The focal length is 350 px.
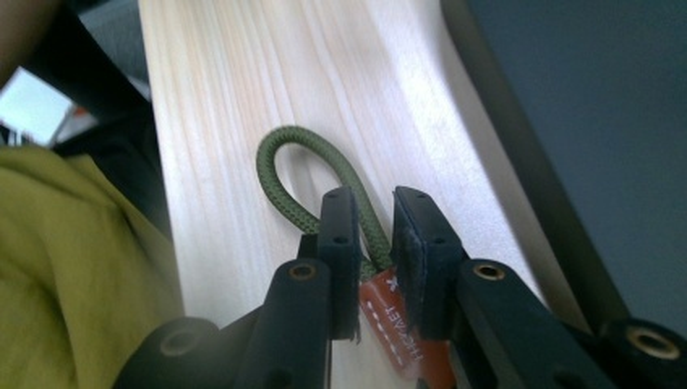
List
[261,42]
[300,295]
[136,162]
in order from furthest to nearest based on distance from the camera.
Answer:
[136,162], [261,42], [300,295]

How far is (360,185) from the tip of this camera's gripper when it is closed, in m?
0.02

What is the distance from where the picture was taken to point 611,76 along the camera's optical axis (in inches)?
4.95

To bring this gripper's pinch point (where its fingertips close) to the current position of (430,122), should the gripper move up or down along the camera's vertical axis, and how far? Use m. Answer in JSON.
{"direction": "up", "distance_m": 0.034}

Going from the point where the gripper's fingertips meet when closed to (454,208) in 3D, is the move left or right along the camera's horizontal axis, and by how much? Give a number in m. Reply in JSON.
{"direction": "right", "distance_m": 0.032}

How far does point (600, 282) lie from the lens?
11.2 centimetres

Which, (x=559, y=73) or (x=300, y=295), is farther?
(x=559, y=73)

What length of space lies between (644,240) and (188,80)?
0.19 m

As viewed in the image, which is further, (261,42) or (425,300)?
(261,42)

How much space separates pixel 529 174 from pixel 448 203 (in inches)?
1.17

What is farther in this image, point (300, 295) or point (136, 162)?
point (136, 162)

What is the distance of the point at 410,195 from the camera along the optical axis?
95 millimetres

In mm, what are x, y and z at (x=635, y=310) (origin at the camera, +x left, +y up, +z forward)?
(-92, -37, 110)

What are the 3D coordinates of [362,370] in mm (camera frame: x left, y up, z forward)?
(-7, -61, 121)

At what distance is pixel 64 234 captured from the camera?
0.20 metres

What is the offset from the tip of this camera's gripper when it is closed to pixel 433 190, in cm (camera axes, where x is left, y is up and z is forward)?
(-2.5, 0.8, 1.8)

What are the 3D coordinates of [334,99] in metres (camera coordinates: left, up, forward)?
(0.003, 0.039, 0.146)

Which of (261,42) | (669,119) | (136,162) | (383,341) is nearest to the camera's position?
(383,341)

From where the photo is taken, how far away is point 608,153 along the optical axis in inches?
4.75

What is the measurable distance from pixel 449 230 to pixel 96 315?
18.6cm

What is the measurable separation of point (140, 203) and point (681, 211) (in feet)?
0.89

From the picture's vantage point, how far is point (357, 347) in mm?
123

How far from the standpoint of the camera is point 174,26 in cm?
17.0

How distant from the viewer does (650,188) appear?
0.380ft

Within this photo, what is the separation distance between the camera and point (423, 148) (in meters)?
0.14

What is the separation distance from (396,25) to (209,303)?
13.6cm

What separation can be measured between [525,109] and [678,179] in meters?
0.05
